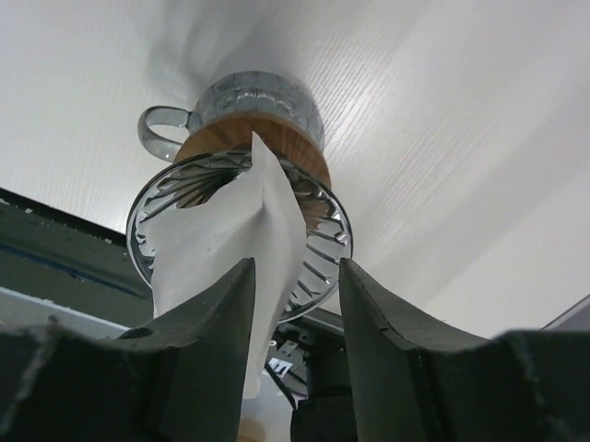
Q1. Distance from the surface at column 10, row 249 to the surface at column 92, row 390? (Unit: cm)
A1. ~43.1 centimeters

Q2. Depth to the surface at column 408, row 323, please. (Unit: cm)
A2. ~7.9 centimeters

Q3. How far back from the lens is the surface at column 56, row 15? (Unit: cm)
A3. ~25.7 centimeters

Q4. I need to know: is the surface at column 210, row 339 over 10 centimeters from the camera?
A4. nope

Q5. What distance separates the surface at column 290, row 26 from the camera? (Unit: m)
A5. ~0.265 meters

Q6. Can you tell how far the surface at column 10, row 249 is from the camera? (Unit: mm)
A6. ~368 millimeters

